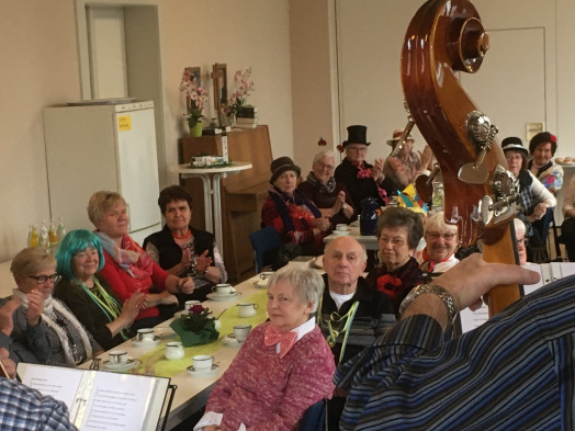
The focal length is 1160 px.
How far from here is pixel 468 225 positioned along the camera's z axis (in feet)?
6.00

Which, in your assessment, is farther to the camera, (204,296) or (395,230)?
(204,296)

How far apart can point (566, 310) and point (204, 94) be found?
8.97 metres

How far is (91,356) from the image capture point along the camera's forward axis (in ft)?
16.4

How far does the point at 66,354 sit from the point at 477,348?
147 inches

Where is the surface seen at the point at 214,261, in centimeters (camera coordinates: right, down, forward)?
(-45, 28, 704)

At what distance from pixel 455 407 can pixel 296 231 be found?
7.24 meters

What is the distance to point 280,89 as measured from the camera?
12.7m

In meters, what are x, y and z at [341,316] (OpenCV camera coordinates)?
(0.24, 0.45, 5.11)

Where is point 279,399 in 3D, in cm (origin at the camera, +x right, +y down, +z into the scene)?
(-3, 64, 400)

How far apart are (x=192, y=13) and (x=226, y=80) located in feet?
2.86

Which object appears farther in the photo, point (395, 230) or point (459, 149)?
point (395, 230)

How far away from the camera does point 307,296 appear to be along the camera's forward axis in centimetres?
408

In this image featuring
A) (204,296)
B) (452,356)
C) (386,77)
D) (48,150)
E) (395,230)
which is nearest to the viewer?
(452,356)

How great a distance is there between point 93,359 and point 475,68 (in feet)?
10.0

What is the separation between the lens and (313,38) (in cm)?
1304

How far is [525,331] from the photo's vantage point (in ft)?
4.27

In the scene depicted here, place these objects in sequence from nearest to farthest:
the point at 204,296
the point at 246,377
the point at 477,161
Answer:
the point at 477,161, the point at 246,377, the point at 204,296

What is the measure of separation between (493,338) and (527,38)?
1182 cm

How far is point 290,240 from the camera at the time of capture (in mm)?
8509

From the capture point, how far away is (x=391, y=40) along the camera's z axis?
13174 mm

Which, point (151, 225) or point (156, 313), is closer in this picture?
point (156, 313)

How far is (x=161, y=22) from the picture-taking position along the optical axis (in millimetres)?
9633
